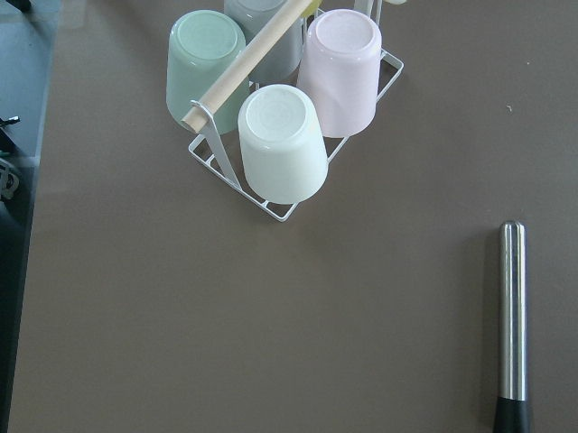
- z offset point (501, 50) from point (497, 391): 8.5 centimeters
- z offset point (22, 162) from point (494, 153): 93.0 centimeters
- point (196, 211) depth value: 45.4 centimeters
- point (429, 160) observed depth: 46.2 centimeters
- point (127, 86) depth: 49.0 centimeters
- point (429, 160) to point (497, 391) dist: 24.4 centimeters
